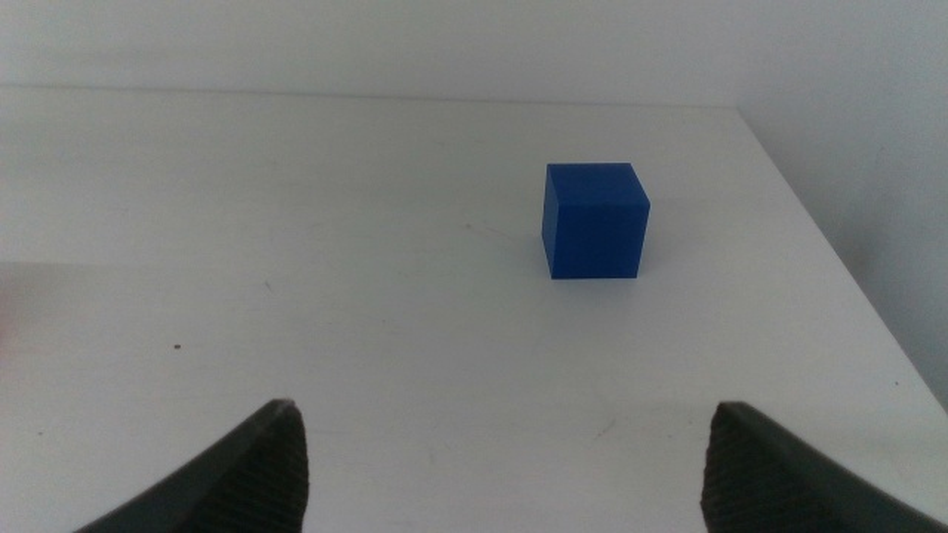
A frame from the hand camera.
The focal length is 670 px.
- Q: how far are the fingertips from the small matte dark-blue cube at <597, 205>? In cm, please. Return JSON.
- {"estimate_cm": 26.8}
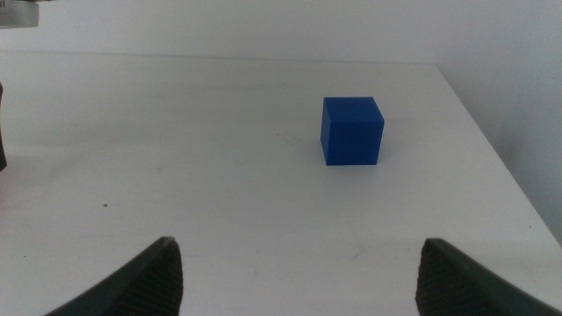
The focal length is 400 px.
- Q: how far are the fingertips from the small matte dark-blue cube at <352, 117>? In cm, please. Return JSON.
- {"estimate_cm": 27.5}
